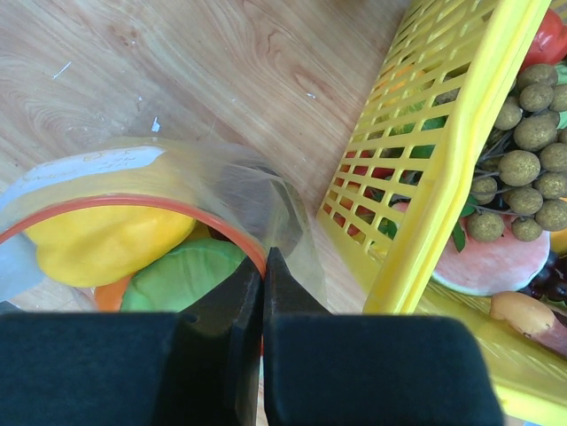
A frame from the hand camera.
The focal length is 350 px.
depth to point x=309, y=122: 36.3 centimetres
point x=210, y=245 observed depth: 19.2 centimetres
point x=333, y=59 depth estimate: 35.7 centimetres
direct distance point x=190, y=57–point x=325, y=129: 15.2 centimetres
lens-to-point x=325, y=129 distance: 36.7 centimetres
